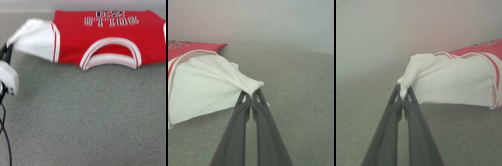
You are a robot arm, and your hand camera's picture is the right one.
* **the spot at 457,124 depth (from camera):** 180 mm
* **viewer distance to the spot at 406,58:** 486 mm
* **the spot at 392,8 z-depth:** 342 mm
* **Distance (the spot at 341,68, the spot at 476,156):** 528 mm
* **distant one of the spot at 476,156, the spot at 358,36:** The spot at 358,36
* **depth offset the spot at 341,68 relative to the spot at 472,132:** 282 mm
